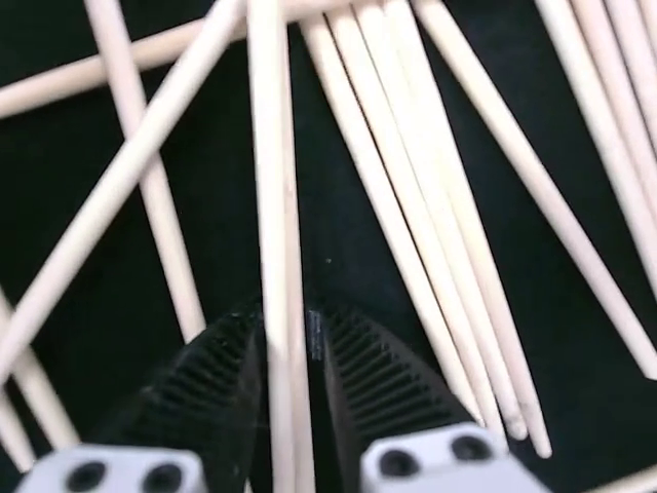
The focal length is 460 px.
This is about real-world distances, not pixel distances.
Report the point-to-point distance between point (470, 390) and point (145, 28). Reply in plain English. Straight line: 0.122 m.
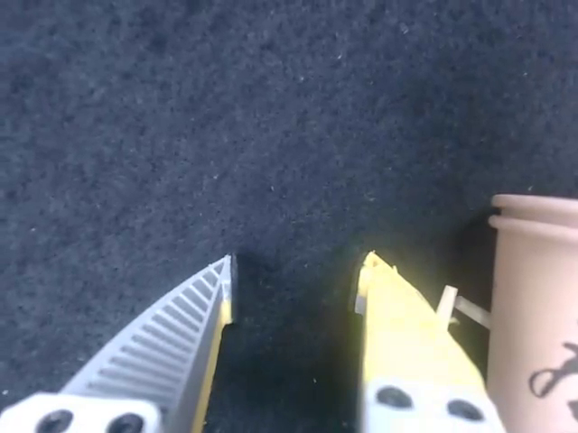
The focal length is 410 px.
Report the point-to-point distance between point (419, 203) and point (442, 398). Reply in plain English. Straight line: 0.067 m.
